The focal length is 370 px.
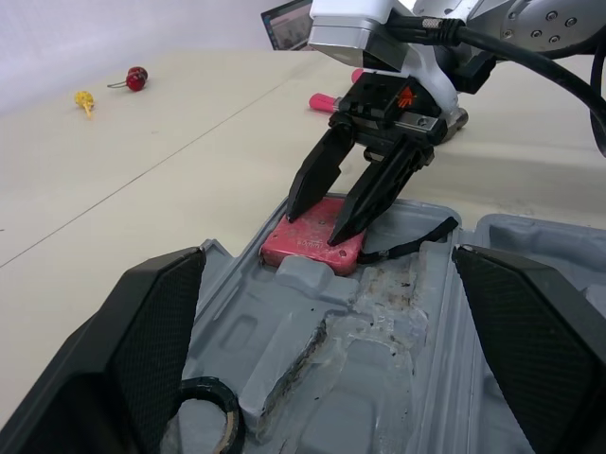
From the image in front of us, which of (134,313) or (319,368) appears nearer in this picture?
(134,313)

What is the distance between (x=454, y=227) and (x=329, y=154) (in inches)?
3.54

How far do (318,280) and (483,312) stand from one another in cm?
11.9

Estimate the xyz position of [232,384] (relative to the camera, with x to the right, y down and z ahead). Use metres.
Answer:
(-0.030, 0.069, 0.162)

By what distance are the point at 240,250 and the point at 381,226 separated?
3.61 inches

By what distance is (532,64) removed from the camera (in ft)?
0.474

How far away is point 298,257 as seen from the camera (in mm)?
216

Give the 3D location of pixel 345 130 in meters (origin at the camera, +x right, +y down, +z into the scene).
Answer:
(0.029, -0.062, 0.238)

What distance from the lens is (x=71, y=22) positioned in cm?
64.3

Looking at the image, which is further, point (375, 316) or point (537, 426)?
point (375, 316)

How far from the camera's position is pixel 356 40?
0.169 m

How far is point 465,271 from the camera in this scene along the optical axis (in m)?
0.096

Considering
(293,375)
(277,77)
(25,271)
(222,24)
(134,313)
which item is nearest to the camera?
(134,313)

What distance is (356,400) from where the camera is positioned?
151 millimetres

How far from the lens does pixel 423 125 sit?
204 mm

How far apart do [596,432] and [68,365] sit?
8.3cm

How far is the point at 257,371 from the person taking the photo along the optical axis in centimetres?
16.4

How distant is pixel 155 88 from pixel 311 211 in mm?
454

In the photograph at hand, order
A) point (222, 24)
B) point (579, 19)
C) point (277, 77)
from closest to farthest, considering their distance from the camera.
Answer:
1. point (579, 19)
2. point (277, 77)
3. point (222, 24)

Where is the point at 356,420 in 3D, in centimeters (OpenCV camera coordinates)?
(2.2, 7.6, 14.5)

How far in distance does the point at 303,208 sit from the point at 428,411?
0.140m

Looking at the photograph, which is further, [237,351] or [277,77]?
[277,77]

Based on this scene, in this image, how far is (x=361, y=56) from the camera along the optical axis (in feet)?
0.600
